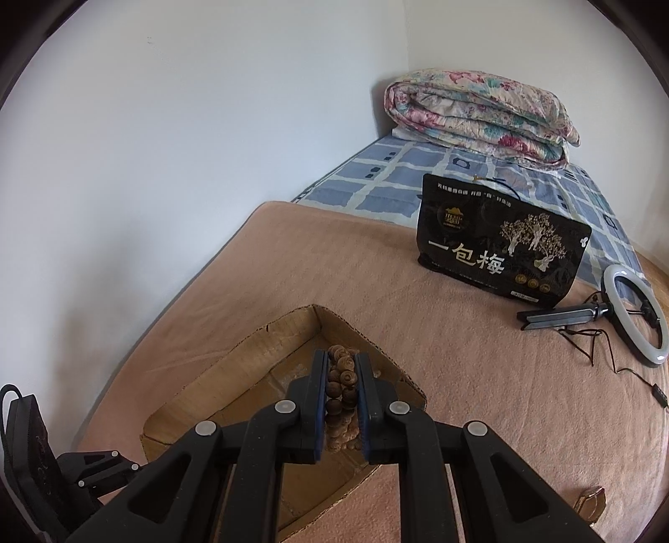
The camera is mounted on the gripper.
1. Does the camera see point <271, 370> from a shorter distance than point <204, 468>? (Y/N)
N
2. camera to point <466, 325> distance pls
0.306 m
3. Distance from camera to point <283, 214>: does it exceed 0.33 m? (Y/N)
Y
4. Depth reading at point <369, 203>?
0.539 m
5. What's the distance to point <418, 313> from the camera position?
0.328 m
